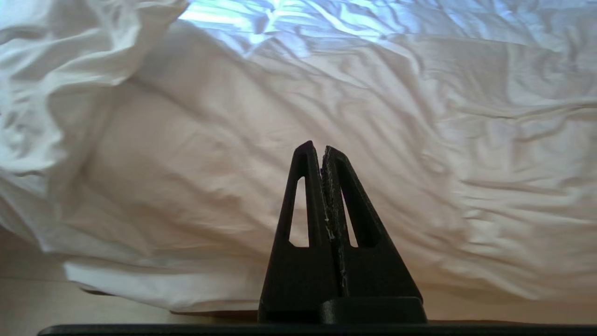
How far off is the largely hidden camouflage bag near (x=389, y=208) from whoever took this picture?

I can't spot any largely hidden camouflage bag.

What is the distance between the spot at (x=169, y=174) and the spot at (x=462, y=280), measured point to point?

The distance is about 371 mm.

